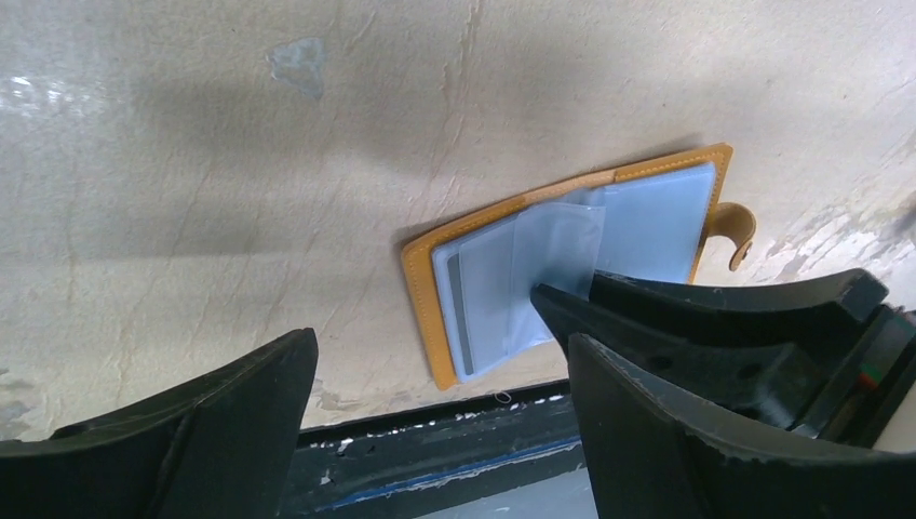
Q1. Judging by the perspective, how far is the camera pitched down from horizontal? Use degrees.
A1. 46

